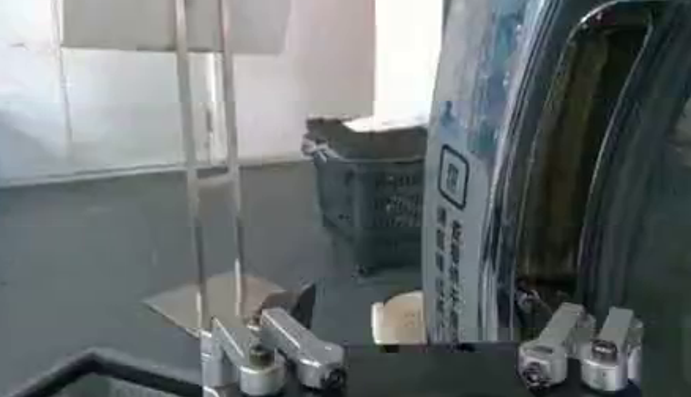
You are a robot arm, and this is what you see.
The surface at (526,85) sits 0.16 m from the camera.
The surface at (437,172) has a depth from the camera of 0.21 m.
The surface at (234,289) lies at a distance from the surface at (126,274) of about 0.36 m.
